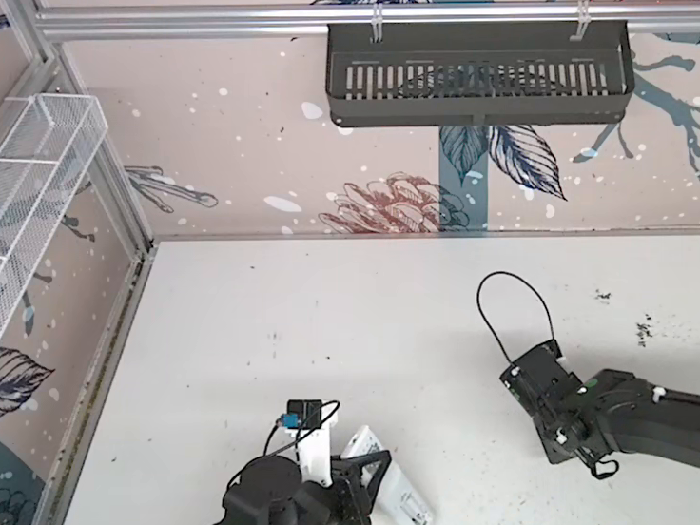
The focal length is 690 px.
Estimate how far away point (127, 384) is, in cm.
107.0
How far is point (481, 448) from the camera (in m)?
0.969
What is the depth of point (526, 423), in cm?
99.8
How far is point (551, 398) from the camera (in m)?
0.759
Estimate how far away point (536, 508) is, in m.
0.921
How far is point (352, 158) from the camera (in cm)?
118.0
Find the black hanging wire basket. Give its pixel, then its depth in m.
(383, 75), 0.979 m
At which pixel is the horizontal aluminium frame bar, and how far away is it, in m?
(367, 15), 0.935 m
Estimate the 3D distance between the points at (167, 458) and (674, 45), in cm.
95.2
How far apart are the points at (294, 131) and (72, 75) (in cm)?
33.5
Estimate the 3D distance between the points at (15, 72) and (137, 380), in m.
0.473
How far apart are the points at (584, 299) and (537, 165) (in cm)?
24.9
